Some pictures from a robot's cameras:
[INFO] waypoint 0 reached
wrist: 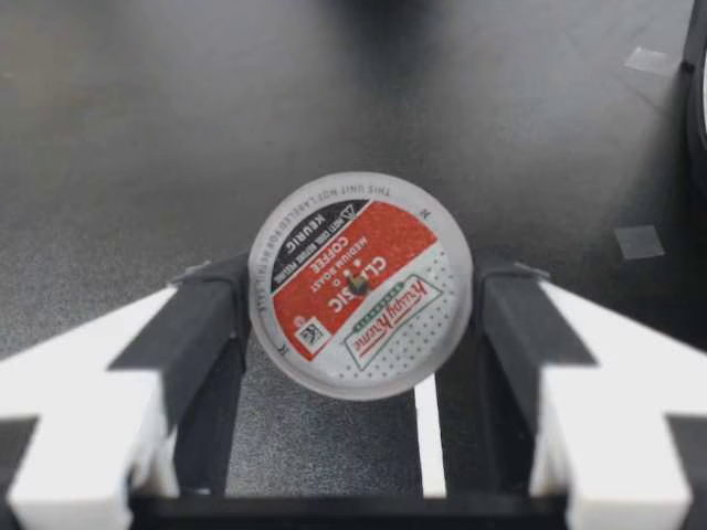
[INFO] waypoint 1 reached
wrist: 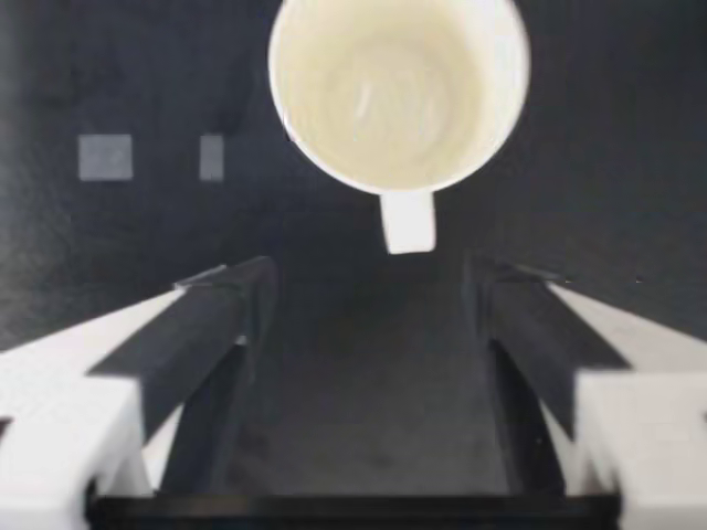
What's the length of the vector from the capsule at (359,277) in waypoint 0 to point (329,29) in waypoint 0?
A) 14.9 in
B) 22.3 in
A)
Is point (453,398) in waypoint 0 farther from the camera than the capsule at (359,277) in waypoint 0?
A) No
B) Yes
B)
